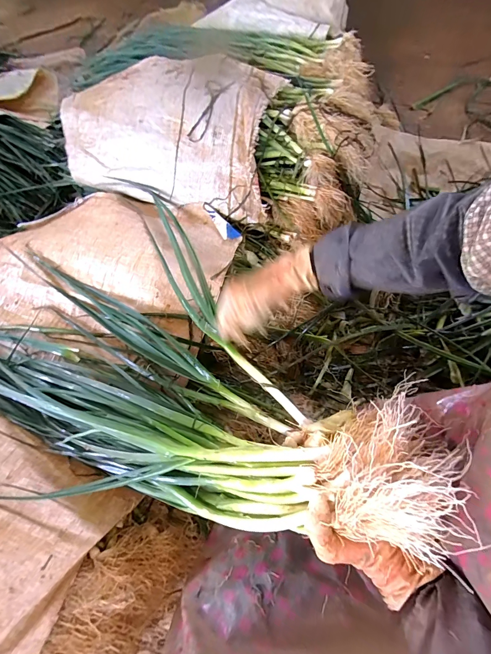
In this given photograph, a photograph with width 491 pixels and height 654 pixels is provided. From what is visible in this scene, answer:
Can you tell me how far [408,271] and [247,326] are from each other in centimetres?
21.8

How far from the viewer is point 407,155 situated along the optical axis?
1004 mm

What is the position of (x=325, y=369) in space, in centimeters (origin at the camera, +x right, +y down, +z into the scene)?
(17.6, 9.3, 69.3)

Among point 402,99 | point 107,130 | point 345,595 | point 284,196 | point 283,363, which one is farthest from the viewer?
point 402,99

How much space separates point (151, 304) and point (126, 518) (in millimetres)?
373

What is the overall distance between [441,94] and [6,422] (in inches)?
75.65

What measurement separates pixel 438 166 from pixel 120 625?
53.67 inches

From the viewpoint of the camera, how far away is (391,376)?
68.5 centimetres

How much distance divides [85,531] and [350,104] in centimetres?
93.2

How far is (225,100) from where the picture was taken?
0.658m

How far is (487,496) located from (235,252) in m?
0.537

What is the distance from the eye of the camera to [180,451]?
0.383 metres

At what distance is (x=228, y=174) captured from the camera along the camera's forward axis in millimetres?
676

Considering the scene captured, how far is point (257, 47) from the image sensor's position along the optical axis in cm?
83.5

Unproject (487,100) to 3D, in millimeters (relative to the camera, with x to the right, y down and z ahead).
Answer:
(1048, -981, 1360)

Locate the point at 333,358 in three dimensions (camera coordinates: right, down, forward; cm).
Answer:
(19.8, 7.2, 71.2)

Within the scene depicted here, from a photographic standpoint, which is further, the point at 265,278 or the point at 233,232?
the point at 233,232

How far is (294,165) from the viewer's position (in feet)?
2.188

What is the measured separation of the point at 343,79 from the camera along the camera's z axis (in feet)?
2.409

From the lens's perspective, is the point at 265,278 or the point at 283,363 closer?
the point at 265,278

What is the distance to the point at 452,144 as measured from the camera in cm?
104.6

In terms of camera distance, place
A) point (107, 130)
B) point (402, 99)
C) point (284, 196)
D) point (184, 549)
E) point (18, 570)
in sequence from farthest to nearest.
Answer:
point (402, 99), point (107, 130), point (284, 196), point (184, 549), point (18, 570)

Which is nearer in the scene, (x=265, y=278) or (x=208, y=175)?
(x=265, y=278)
